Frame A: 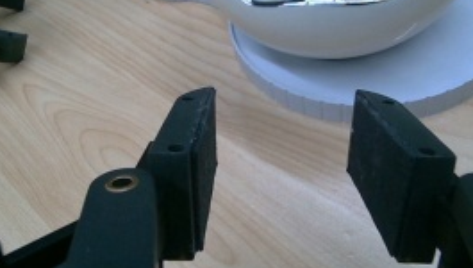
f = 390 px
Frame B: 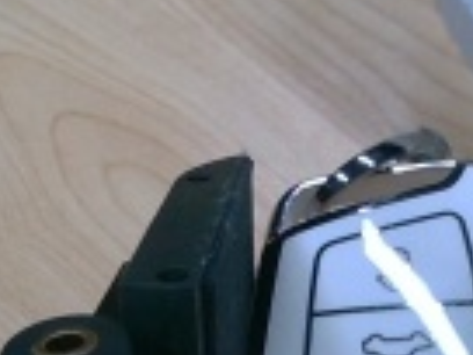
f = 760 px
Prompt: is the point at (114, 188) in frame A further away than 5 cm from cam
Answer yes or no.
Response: yes

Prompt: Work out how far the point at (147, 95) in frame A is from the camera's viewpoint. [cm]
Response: 24.2

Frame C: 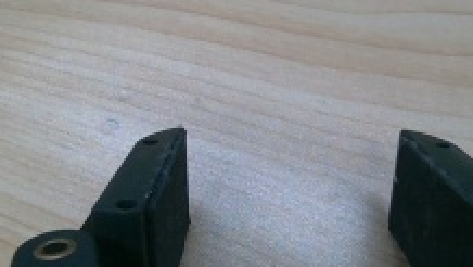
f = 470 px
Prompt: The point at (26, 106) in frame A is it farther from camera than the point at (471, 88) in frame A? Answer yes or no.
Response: yes

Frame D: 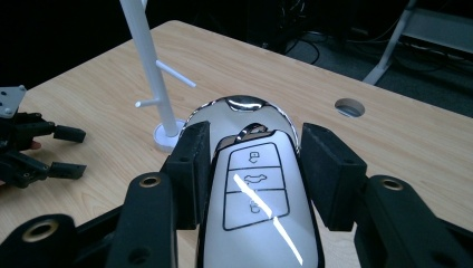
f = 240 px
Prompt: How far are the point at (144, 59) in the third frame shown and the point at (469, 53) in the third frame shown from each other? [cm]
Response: 9.3

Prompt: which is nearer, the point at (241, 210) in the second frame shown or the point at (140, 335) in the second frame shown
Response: point at (140, 335) in the second frame shown

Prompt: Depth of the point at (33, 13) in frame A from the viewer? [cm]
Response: 32.7

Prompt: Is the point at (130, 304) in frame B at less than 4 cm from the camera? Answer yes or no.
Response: no

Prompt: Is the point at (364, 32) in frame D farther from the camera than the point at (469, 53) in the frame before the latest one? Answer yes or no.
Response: yes

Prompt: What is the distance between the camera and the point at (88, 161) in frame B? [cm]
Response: 18.8

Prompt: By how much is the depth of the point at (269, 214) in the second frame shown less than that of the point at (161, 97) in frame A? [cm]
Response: 6.4

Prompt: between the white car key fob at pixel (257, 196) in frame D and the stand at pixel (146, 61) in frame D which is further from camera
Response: stand

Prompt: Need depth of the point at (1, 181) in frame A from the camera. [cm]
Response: 22.9

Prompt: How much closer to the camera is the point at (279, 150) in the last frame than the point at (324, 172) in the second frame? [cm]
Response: 7.1

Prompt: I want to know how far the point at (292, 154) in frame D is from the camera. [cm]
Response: 10.5

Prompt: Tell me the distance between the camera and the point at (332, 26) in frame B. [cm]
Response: 20.2

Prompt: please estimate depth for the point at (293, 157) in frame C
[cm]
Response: 11.7

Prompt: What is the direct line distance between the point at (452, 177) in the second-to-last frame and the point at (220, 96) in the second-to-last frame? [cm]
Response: 6.8

